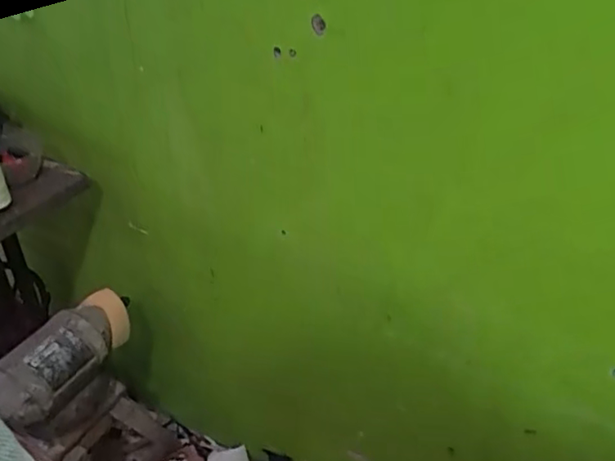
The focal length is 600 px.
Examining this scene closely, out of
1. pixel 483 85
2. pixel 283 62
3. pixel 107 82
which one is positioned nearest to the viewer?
pixel 483 85

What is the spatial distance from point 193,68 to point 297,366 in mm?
622

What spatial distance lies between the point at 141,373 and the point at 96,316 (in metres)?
0.365

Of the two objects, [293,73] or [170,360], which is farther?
[170,360]

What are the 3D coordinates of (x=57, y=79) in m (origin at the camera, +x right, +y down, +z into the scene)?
(-0.460, -0.278, 1.112)

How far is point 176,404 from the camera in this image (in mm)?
1481

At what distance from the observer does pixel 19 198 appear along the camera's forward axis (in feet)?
3.430

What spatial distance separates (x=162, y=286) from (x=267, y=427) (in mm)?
401

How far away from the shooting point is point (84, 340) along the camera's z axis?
1102 mm

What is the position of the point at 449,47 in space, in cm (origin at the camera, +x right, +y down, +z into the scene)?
(13.7, -17.6, 57.0)

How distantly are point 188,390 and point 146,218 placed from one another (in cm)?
45.0

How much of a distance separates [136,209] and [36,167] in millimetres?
201

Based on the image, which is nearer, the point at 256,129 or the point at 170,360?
the point at 256,129

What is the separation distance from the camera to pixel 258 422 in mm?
1357

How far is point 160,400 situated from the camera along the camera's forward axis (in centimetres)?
151.0

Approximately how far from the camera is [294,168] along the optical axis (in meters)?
0.976

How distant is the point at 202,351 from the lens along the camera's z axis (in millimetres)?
1316

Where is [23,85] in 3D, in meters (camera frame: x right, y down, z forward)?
(-0.536, -0.274, 1.142)

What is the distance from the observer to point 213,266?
119.3cm

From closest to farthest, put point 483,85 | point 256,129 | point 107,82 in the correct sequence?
point 483,85
point 256,129
point 107,82

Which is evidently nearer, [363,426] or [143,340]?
[363,426]

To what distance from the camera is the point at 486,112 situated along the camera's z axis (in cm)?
70.3

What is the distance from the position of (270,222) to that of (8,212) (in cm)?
44.3
